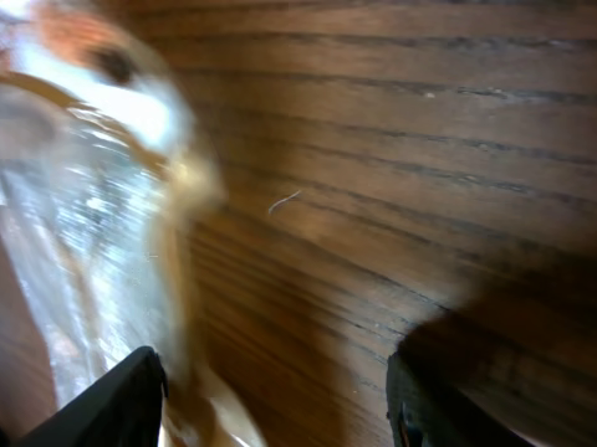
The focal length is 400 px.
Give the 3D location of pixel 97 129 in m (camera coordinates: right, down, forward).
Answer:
(-0.063, -0.029, 0.124)

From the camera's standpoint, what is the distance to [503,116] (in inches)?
2.69

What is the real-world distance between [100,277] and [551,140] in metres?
0.149

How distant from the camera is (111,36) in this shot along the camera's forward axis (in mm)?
113

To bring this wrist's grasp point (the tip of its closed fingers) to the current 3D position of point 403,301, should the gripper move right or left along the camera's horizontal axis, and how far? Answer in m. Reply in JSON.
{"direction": "right", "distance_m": 0.027}

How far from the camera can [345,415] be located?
113 millimetres

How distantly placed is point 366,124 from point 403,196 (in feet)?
0.054

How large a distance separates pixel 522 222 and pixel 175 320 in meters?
0.114

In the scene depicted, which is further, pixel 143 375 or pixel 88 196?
pixel 88 196

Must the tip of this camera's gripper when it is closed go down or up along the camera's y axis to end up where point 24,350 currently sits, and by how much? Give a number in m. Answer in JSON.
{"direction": "down", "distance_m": 0.052}

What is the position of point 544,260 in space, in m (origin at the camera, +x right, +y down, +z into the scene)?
(0.043, 0.006, 0.072)

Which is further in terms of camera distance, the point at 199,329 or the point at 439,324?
the point at 199,329

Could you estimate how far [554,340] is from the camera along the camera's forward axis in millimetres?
76

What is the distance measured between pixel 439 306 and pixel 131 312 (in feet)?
0.377

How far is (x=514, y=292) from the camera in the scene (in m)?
0.077

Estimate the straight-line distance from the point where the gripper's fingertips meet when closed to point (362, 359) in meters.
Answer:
0.021

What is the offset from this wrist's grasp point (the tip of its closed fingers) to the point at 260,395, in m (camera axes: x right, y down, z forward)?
(-0.009, 0.022, 0.037)

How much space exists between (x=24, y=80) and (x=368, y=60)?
0.387 ft

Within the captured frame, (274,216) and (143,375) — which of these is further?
(274,216)

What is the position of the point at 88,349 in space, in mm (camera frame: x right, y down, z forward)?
(-94, 57, 177)

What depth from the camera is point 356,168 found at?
86 mm

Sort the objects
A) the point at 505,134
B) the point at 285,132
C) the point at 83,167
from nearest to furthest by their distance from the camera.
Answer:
the point at 505,134 → the point at 285,132 → the point at 83,167

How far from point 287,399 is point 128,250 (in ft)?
0.240

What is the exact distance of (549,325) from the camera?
0.248 ft

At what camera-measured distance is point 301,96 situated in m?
0.088

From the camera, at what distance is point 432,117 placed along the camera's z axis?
75 millimetres

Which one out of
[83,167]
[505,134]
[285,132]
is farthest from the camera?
[83,167]
